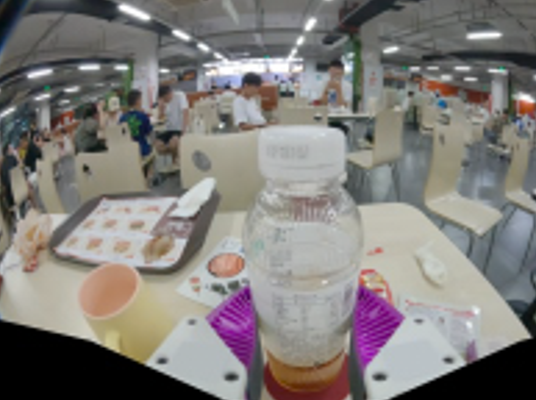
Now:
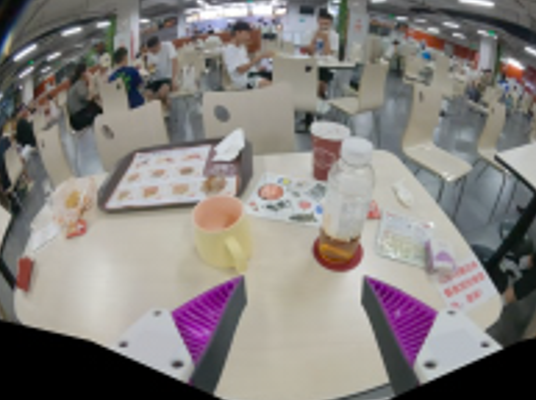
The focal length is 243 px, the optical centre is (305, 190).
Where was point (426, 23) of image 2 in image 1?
[438, 70]
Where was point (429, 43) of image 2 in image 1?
[443, 91]
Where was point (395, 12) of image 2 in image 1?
[408, 62]
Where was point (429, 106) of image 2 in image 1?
[450, 151]
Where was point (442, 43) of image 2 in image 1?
[456, 90]
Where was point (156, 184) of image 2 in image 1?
[102, 236]
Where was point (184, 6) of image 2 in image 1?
[203, 60]
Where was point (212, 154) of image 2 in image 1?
[172, 208]
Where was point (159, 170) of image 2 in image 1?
[112, 221]
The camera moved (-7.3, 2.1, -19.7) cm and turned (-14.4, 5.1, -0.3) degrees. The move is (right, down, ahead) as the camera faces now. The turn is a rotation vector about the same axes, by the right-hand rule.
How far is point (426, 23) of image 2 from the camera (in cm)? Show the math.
Same point in image 1: (438, 70)
Lens distortion: too large to triangulate
Depth ≈ 571.2 cm
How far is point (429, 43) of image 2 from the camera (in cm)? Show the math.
Same point in image 1: (443, 91)
Lens distortion: too large to triangulate
Depth ≈ 593.9 cm
